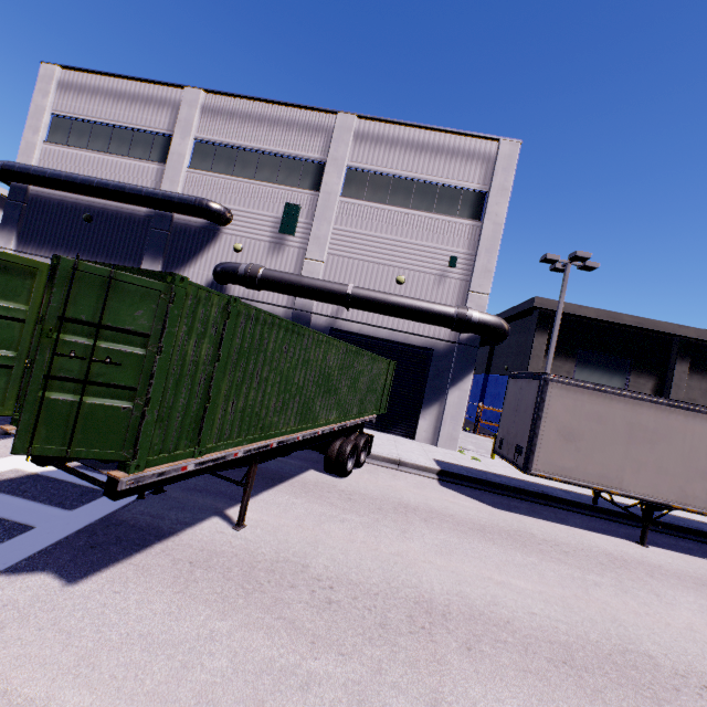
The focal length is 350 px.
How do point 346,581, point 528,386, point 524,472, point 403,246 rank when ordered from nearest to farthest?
point 346,581, point 524,472, point 528,386, point 403,246

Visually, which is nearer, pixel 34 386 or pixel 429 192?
pixel 34 386

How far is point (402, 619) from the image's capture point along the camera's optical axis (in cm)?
462

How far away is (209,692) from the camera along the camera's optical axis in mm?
3137

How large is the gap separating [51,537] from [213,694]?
3.27m

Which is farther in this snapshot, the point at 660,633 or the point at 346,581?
the point at 660,633

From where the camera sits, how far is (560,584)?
6461 millimetres

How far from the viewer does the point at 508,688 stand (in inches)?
153

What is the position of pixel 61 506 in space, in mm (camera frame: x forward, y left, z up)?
(5492, 4540, -2377)

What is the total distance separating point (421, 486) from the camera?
10617 millimetres

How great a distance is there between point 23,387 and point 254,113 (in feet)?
60.9

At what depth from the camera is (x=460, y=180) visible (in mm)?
17109

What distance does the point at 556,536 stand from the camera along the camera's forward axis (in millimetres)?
8906

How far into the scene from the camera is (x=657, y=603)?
6.55 m

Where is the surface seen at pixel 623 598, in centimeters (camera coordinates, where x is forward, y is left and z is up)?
(648, -495, -449)

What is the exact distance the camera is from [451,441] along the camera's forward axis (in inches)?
643

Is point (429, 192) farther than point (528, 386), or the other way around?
point (429, 192)

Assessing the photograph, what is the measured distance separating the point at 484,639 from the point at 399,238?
51.3ft

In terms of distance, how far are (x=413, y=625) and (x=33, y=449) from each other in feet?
15.6

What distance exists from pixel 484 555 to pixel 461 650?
9.84 feet

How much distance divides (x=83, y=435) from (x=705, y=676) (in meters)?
8.37

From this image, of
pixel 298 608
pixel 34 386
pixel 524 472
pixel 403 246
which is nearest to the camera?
pixel 34 386

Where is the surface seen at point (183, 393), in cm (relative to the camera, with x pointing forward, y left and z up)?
(420, 201, -48)
